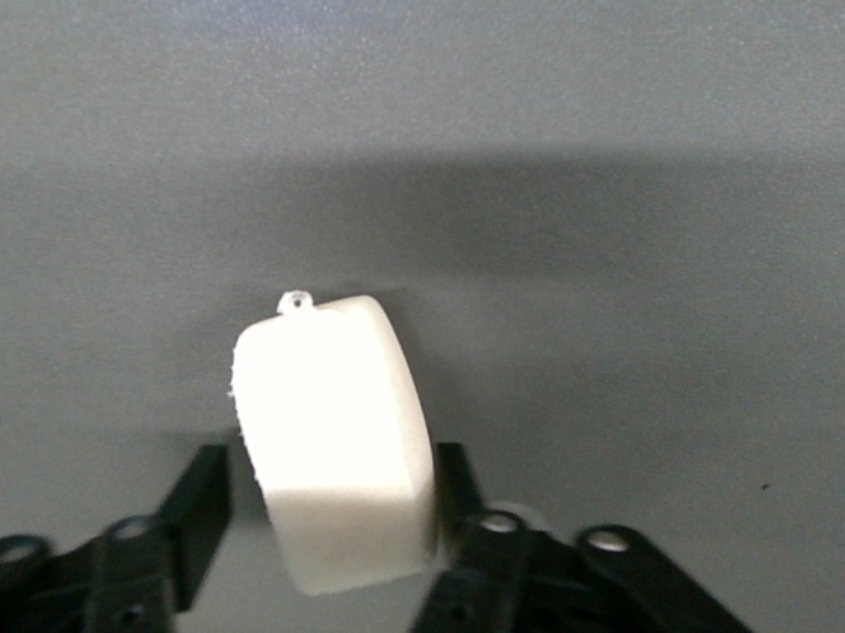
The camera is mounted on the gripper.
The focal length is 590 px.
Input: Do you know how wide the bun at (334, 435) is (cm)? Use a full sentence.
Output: The bun at (334, 435) is roughly 4.1 centimeters across.
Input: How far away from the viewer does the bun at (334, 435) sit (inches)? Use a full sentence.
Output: The bun at (334, 435) appears at a camera distance of 5.0 inches.
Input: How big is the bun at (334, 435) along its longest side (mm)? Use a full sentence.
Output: The estimated length of the bun at (334, 435) is 69 millimeters.
